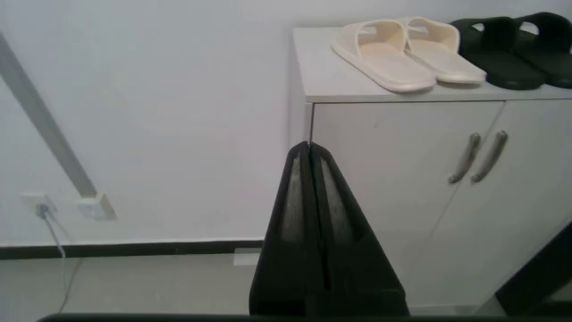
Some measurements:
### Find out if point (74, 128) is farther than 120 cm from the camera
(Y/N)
N

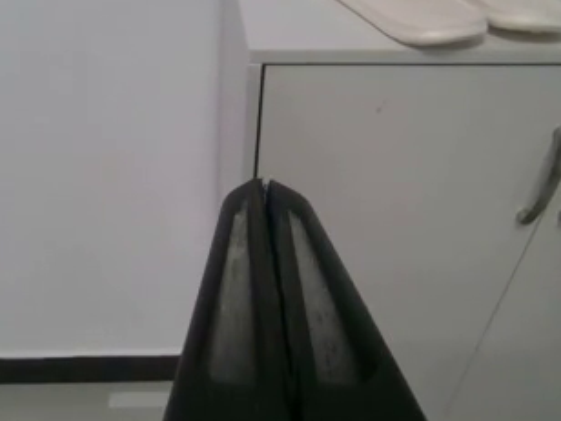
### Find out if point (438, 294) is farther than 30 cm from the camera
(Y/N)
Y

